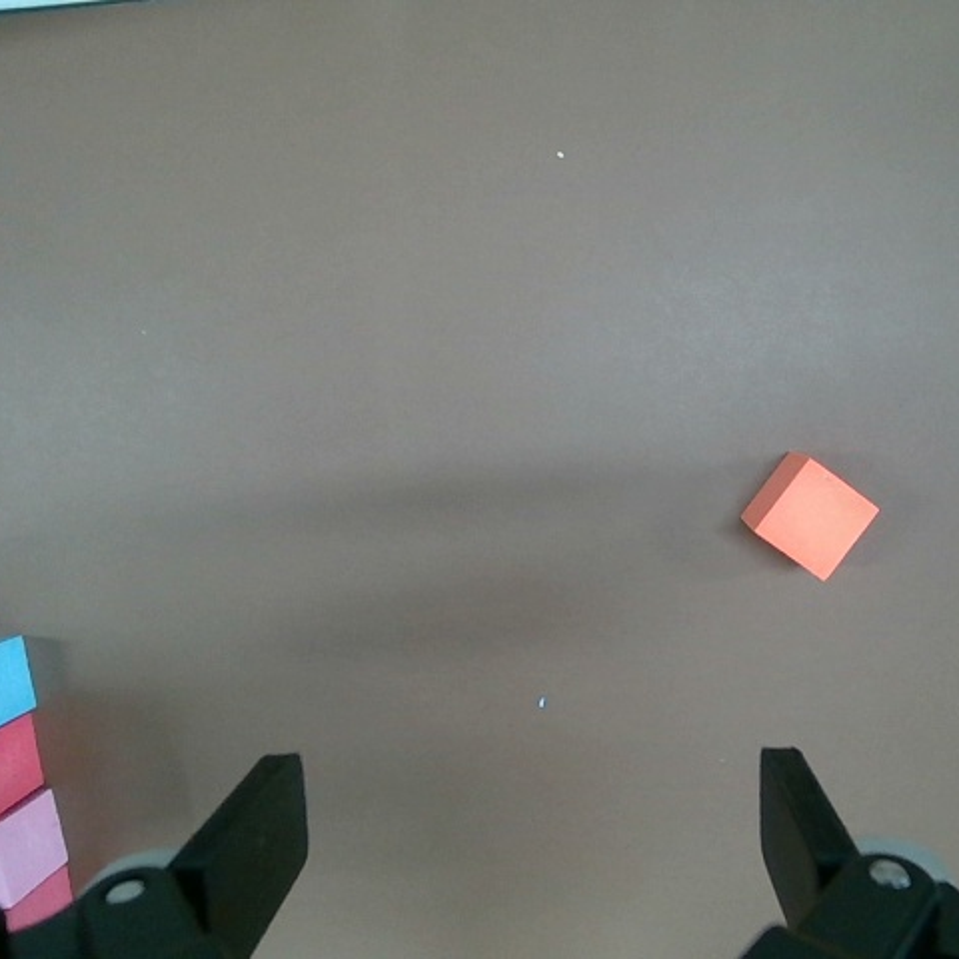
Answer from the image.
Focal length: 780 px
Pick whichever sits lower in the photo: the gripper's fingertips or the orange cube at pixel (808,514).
the gripper's fingertips

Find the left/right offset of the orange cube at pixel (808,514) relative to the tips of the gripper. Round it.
right: 16 cm

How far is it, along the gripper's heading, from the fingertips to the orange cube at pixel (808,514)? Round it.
around 35 cm

